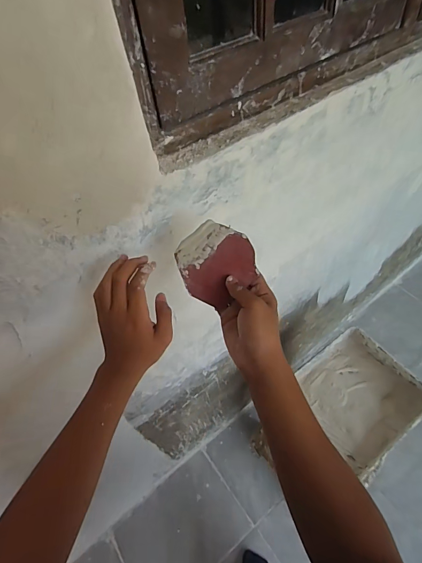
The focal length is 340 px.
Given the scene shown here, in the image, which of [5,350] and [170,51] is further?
[5,350]

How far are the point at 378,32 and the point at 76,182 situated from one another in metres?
0.555

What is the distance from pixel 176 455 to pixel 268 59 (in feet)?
3.811

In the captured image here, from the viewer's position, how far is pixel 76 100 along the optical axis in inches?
12.42

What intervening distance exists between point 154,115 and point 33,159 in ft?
0.505

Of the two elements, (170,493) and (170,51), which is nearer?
(170,51)

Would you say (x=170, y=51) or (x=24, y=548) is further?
(x=170, y=51)

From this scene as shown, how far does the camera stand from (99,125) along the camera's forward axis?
1.117ft

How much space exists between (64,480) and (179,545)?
1.026 metres

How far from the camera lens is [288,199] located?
0.637 metres

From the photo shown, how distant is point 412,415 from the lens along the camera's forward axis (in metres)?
0.876

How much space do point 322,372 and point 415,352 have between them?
2.539 ft

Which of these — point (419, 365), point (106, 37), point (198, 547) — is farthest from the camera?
point (419, 365)

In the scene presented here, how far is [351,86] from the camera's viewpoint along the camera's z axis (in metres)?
0.539

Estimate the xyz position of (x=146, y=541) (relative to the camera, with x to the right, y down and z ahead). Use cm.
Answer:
(-21.1, 85.1, 116.3)

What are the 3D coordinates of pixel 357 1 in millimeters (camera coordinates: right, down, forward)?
(221, -424, 490)

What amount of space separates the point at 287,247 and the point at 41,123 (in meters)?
0.549

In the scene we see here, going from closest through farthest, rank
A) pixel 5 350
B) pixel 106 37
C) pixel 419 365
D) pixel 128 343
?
pixel 106 37, pixel 128 343, pixel 5 350, pixel 419 365

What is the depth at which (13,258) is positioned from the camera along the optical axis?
0.378 meters

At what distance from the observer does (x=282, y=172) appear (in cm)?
56.7

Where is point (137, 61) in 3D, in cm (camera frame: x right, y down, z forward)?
(-7.8, -23.3, 35.3)

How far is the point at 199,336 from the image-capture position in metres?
0.760

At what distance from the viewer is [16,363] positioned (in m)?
0.491
